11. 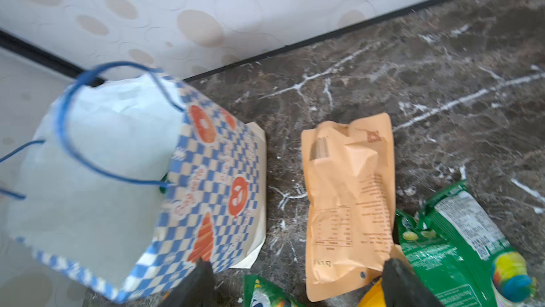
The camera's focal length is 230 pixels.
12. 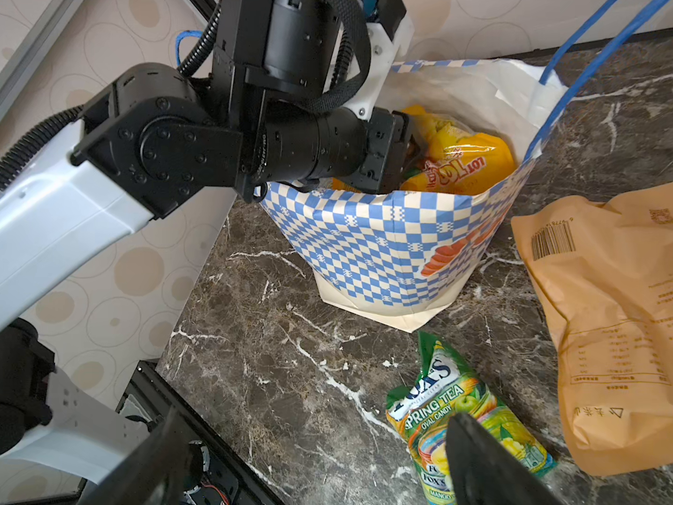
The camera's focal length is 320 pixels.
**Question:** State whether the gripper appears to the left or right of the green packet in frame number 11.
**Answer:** left

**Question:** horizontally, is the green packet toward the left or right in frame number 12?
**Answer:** right

